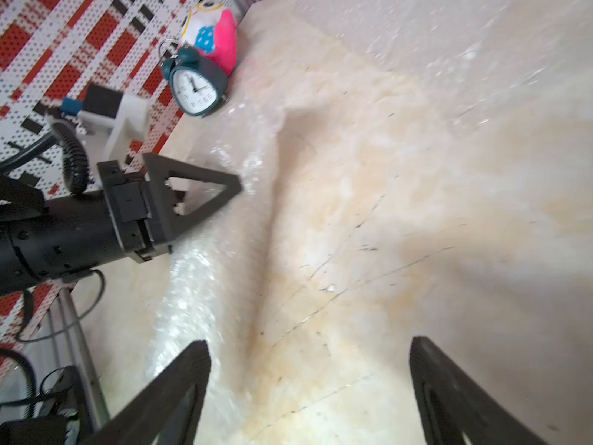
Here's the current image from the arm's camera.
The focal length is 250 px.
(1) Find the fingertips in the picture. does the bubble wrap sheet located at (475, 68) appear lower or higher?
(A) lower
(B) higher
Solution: B
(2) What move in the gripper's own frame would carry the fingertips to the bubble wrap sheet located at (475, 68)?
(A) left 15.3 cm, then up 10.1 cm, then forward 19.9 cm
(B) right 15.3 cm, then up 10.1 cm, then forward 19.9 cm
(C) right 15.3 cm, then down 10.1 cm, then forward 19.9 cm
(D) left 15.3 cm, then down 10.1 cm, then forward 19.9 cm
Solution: B
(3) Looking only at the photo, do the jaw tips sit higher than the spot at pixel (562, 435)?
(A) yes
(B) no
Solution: A
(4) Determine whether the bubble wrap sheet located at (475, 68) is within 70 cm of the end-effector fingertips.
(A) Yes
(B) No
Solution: A
